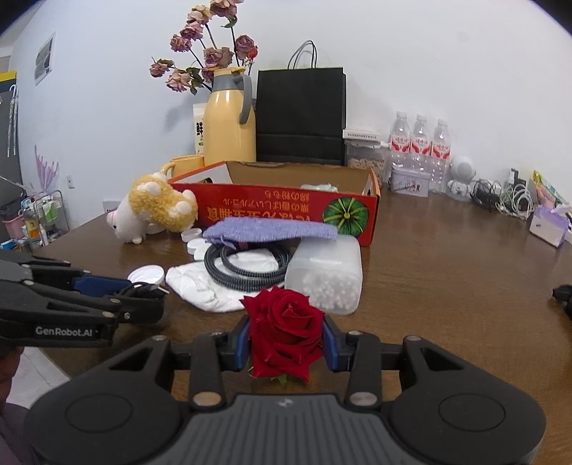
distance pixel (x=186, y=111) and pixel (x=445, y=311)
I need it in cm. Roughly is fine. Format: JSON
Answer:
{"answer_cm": 102}
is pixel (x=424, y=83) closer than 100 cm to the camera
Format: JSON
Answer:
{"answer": true}
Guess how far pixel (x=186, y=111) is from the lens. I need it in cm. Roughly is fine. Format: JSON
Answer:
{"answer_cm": 84}
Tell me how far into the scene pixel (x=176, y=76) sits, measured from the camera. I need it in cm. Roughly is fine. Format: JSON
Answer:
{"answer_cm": 57}
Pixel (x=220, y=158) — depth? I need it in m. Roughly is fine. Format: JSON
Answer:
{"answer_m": 0.62}
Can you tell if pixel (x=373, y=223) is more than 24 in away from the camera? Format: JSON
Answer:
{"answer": false}
